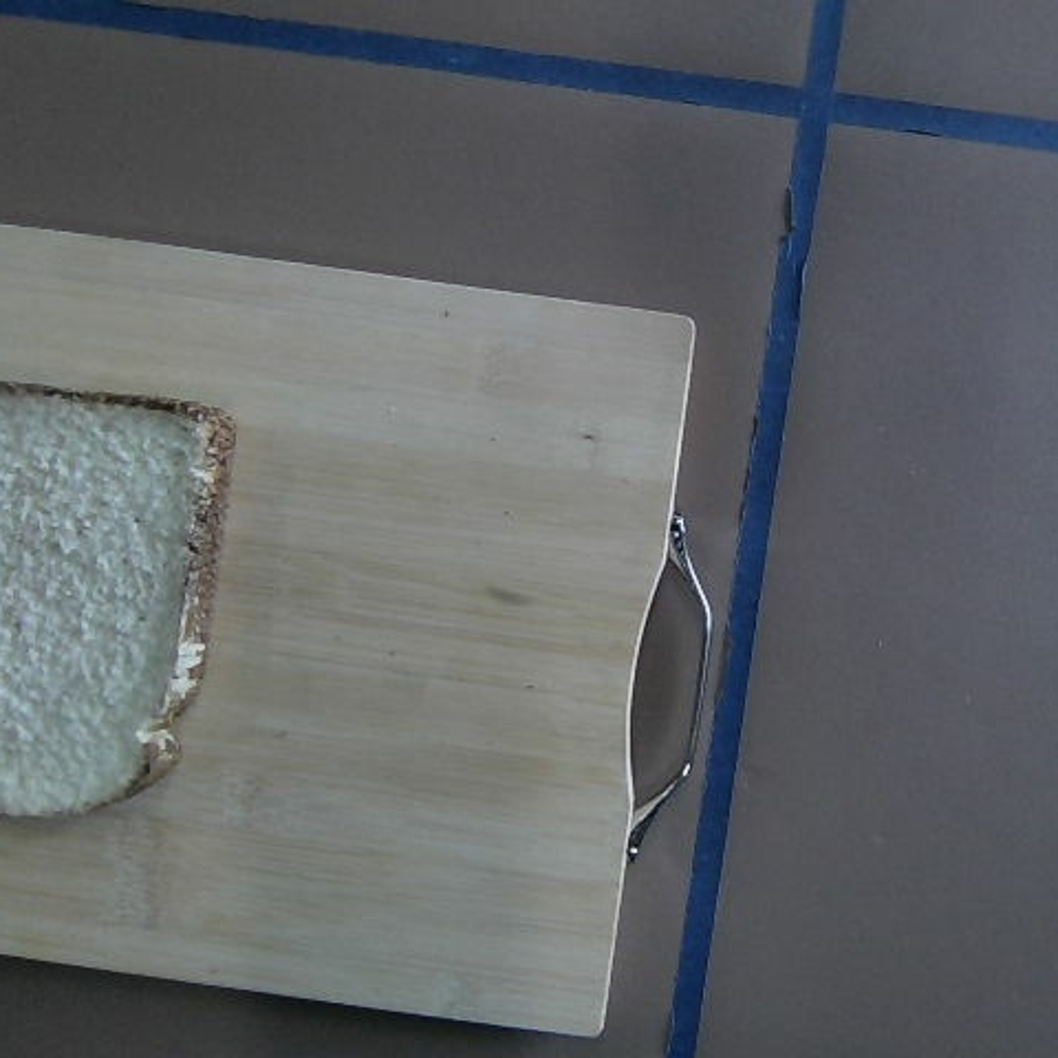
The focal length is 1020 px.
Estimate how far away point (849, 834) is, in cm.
35.7
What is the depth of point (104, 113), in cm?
35.3
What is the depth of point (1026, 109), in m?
0.351
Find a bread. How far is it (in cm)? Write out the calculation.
Pixel: (78, 497)
Edge pixels: (49, 813), (87, 396)
Size in the image = √((87 − 49)² + (813 − 396)²) = 419 px
True size ≈ 14.1 cm
Distance = focal length × true size ÷ size in the image = 1020 × 14.1 ÷ 419 = 34.3 cm
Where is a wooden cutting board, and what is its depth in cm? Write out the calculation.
Pixel: (386, 827)
Edge pixels: (223, 985), (318, 268)
Size in the image = √((318 − 223)² + (985 − 268)²) = 723 px
True size ≈ 24.8 cm
Distance = focal length × true size ÷ size in the image = 1020 × 24.8 ÷ 723 = 35.0 cm
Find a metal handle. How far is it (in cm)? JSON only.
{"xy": [679, 560], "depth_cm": 35.3}
